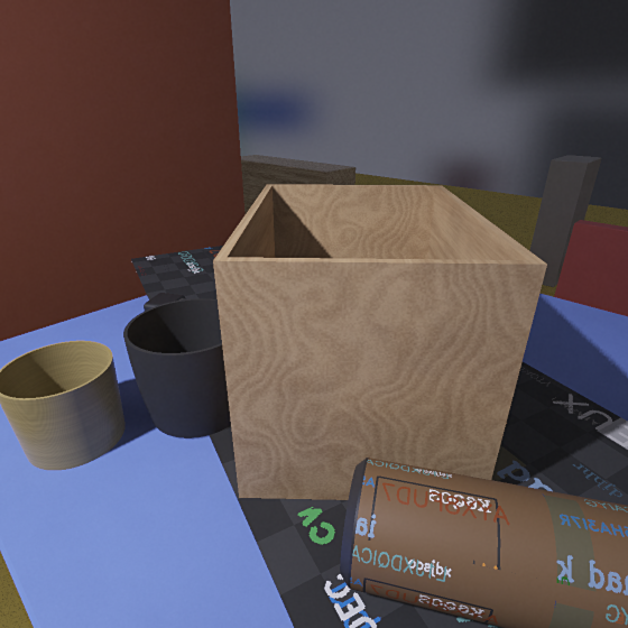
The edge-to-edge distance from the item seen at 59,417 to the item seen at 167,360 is 1 centimeter.
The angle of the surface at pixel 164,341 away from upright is 4 degrees.
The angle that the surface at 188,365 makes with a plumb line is 1 degree.
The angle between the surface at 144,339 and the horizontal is 87 degrees.
